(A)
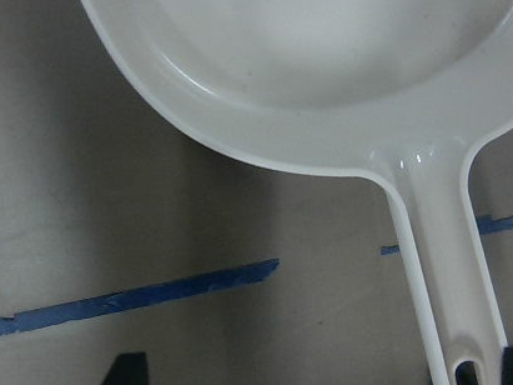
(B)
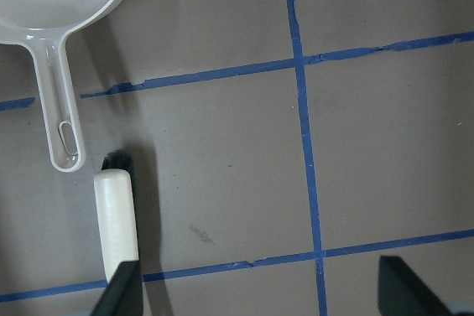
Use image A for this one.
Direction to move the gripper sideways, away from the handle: left.
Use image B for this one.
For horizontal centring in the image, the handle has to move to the right.
